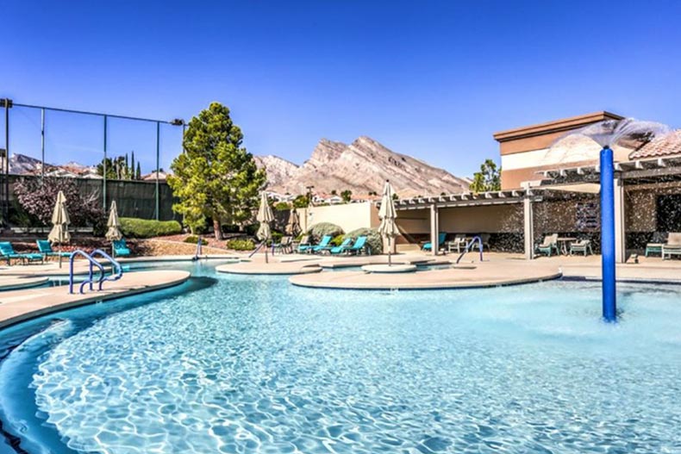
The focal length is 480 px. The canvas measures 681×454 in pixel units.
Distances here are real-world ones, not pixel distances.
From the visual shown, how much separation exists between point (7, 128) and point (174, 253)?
39.1 ft

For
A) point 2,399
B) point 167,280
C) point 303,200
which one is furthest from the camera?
point 303,200

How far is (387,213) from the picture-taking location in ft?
44.6

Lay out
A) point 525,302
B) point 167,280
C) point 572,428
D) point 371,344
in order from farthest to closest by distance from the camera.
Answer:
point 167,280 > point 525,302 > point 371,344 > point 572,428

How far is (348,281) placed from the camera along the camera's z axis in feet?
35.6

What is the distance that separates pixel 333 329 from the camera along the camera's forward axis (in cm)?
698

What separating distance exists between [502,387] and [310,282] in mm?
6885

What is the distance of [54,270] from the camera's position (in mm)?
14219

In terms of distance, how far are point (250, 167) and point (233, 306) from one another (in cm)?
1884

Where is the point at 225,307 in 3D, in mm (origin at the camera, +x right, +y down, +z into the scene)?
(-2133, 1502, 8961)

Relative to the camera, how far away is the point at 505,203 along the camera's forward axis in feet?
66.0

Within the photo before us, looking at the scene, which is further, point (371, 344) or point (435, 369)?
point (371, 344)

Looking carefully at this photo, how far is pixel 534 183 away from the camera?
17.8m

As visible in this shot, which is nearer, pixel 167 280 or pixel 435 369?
pixel 435 369

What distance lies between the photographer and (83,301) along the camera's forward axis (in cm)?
847

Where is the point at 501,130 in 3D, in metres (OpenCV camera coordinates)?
(7.62, -4.58, 22.92)

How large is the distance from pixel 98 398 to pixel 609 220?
6.73m

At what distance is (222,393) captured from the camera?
4.42 metres

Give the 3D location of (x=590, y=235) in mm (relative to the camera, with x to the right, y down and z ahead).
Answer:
(10050, 346, 19406)

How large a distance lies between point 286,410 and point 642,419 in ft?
9.02

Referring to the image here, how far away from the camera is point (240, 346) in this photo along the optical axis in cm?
613

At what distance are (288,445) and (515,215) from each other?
20.3 metres

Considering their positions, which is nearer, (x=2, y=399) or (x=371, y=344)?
(x=2, y=399)
